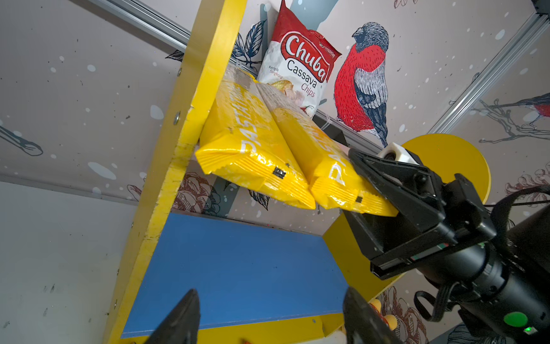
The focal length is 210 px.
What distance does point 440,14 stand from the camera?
584mm

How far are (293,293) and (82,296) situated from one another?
386 millimetres

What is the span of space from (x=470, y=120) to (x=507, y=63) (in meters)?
0.172

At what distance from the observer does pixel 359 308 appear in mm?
79

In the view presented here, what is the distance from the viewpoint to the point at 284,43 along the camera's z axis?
43.2 cm

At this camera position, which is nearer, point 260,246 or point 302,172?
point 302,172

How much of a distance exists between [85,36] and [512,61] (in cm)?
112.3

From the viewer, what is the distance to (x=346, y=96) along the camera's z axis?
64.0 centimetres

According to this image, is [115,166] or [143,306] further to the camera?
[115,166]

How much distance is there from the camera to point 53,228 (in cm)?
42.4

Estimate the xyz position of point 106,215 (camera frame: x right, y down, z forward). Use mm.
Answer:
(-403, 98, 503)

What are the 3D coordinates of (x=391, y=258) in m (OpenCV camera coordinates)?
(0.102, 0.071, 0.190)

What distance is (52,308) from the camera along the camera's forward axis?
339 mm

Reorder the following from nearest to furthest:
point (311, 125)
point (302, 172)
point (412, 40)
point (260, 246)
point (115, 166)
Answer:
point (302, 172), point (311, 125), point (260, 246), point (115, 166), point (412, 40)

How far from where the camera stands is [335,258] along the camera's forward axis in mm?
607

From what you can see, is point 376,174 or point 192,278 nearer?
point 376,174

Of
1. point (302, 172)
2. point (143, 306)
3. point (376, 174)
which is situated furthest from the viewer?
point (143, 306)

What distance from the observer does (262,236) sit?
52.1 centimetres

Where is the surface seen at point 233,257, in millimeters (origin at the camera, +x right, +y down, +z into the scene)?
(-84, 160, 427)

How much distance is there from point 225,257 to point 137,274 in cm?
22.8

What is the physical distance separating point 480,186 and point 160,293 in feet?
1.843

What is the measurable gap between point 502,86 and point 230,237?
36.05 inches

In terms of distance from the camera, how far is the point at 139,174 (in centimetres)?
57.1
